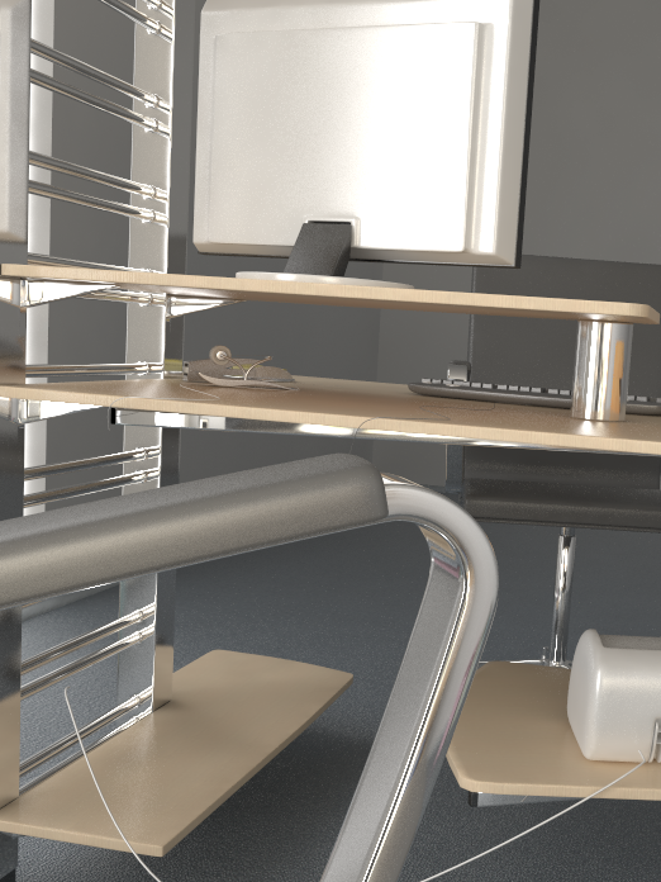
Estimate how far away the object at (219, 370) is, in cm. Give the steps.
Endpoints: (183, 369), (254, 363)
Physical size ≈ 12.0 cm
Size in the image = √((254 − 183)² + (369 − 363)²) = 71 px
Focal length ≈ 1120 px
Distance from the camera = focal length × physical size ÷ size in the image = 1120 × 12.0 ÷ 71 = 189.3 cm
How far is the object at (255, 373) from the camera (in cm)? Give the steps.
Endpoints: (226, 374), (293, 380)
Physical size ≈ 12.6 cm
Size in the image = √((293 − 226)² + (380 − 374)²) = 67 px
Distance from the camera = focal length × physical size ÷ size in the image = 1120 × 12.6 ÷ 67 = 210.6 cm
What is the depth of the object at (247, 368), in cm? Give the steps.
Endpoints: (189, 362), (294, 387)
Physical size ≈ 17.5 cm
Size in the image = √((294 − 189)² + (387 − 362)²) = 108 px
Distance from the camera = focal length × physical size ÷ size in the image = 1120 × 17.5 ÷ 108 = 181.5 cm
